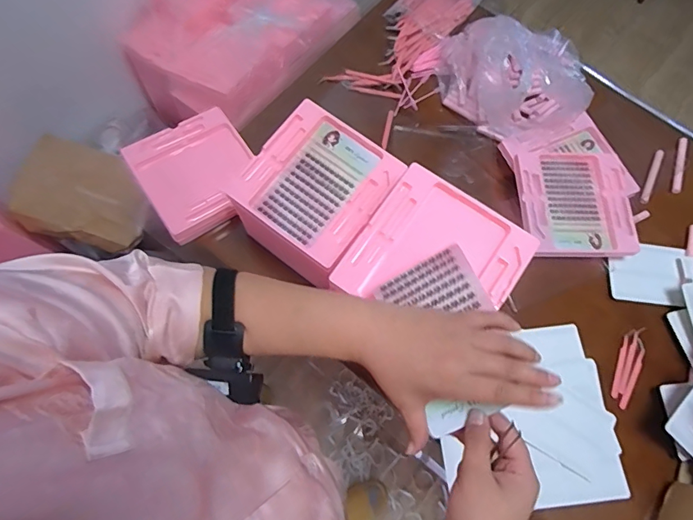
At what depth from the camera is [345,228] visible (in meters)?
0.634

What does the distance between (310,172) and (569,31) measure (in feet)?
6.893

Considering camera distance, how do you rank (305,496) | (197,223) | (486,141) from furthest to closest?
(486,141) > (197,223) > (305,496)

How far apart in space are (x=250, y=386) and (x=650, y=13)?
2585mm

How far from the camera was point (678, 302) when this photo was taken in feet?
2.592

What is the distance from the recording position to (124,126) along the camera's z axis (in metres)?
1.301

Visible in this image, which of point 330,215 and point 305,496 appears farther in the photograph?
point 330,215

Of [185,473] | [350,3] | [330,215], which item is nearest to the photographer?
[185,473]

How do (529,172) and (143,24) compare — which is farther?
(143,24)

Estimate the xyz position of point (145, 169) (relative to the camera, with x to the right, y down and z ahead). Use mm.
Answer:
(-352, -159, 786)

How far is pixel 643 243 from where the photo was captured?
0.826 meters

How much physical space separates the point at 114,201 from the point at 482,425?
46.16 inches

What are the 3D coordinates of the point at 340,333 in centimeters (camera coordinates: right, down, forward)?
(-0.5, 6.7, 41.0)

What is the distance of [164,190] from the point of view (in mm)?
772

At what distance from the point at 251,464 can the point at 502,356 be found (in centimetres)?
23.6

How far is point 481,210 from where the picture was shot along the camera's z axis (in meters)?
0.570

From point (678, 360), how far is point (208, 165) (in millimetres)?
881

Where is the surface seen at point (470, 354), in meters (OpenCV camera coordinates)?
(0.108, 0.082, 0.389)

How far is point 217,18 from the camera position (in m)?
1.194

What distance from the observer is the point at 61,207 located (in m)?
1.218

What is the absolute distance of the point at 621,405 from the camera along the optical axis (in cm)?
73.7

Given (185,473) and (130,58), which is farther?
(130,58)

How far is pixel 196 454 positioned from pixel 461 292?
28.7 centimetres
